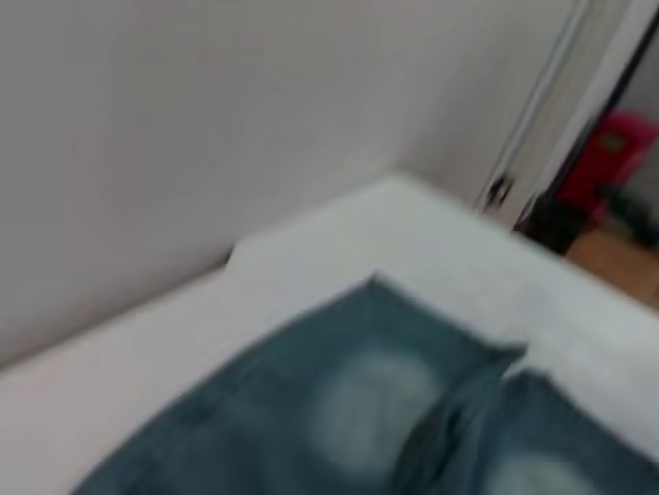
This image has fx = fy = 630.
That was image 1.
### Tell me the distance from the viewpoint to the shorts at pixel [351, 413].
48.3 cm

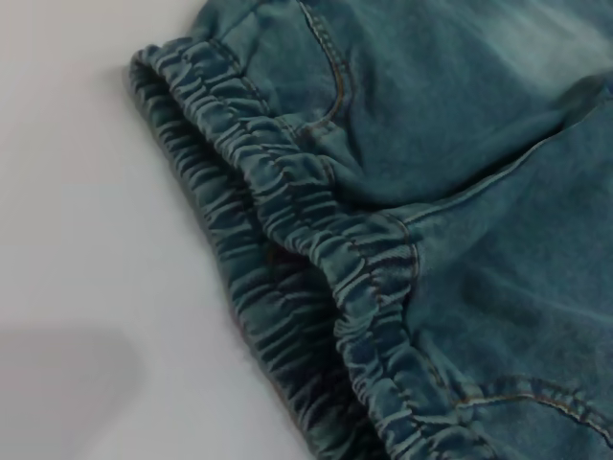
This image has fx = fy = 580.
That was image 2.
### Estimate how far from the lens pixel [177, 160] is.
24.4 cm

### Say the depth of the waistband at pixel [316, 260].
22.3 cm

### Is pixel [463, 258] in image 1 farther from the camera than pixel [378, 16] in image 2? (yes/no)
yes

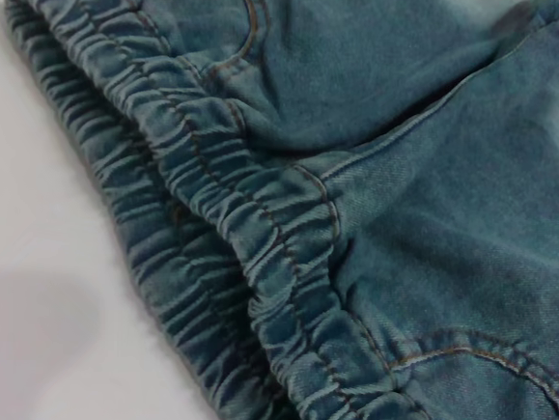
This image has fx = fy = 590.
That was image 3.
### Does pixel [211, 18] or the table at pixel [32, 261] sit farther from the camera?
pixel [211, 18]

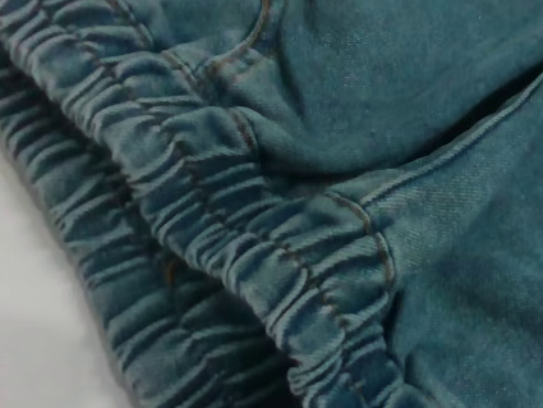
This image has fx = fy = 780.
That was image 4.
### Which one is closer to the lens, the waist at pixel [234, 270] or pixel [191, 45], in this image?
the waist at pixel [234, 270]

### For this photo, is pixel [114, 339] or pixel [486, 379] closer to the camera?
pixel [114, 339]

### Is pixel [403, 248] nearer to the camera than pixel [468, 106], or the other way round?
pixel [403, 248]

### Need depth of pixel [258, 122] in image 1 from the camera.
54.7 cm

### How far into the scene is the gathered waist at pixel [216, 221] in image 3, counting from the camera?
20.4 cm

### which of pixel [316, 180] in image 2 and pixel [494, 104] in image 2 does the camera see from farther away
pixel [494, 104] in image 2

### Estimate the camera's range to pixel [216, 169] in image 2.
24.5 cm

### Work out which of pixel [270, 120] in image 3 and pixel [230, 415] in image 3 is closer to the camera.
pixel [230, 415] in image 3

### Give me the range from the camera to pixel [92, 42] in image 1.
36.3 cm

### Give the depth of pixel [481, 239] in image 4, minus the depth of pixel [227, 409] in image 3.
6.8 cm

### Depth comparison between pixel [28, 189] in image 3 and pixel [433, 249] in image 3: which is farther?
pixel [433, 249] in image 3

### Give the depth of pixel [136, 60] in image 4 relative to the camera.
23.0 cm

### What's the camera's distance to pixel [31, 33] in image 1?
33.0 cm

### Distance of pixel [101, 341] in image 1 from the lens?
47.1 cm

